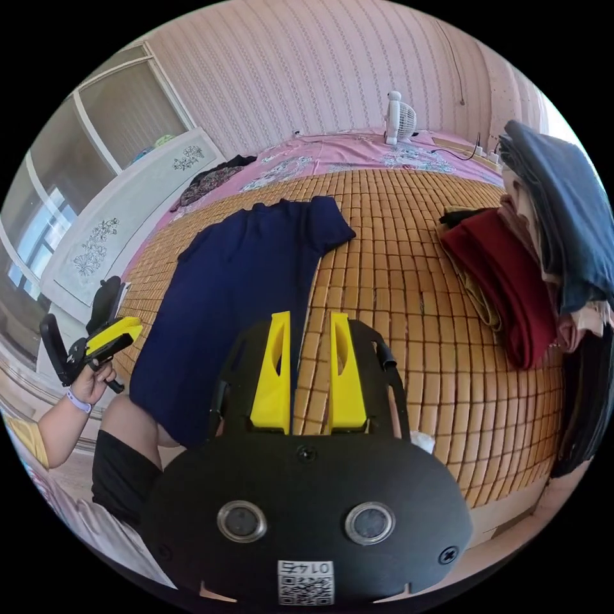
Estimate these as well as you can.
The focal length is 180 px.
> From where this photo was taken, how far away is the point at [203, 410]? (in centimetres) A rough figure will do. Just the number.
25
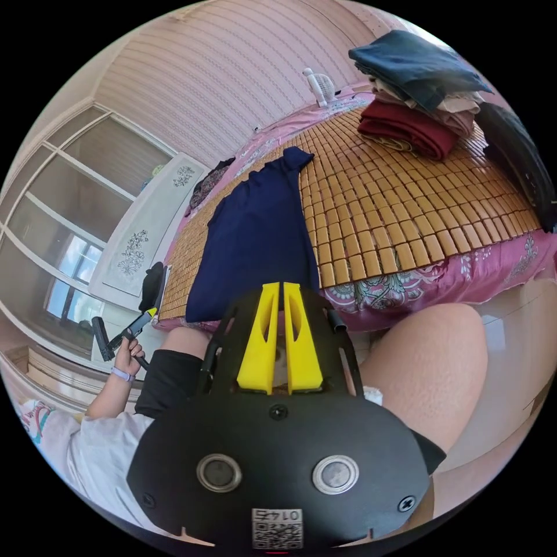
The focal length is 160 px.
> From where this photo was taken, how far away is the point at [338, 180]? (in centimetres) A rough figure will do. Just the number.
32
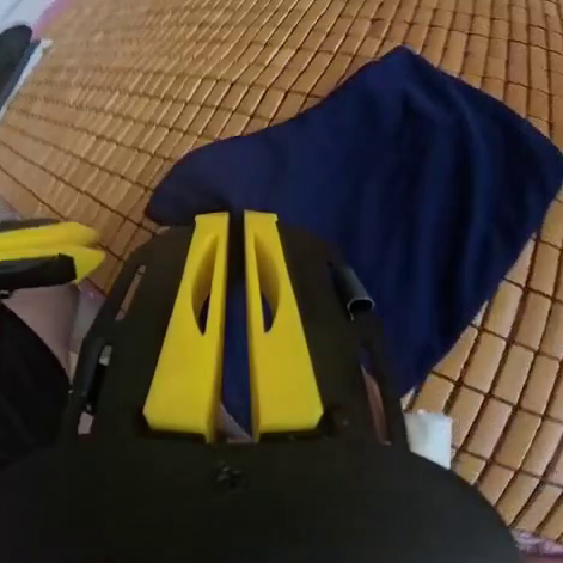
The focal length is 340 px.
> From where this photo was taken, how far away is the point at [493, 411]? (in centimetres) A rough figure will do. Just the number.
21
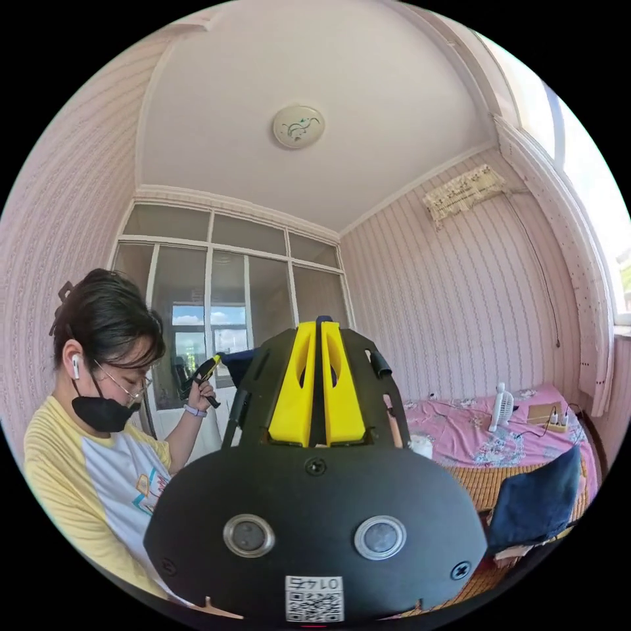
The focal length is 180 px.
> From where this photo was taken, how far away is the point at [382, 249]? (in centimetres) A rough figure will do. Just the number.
232
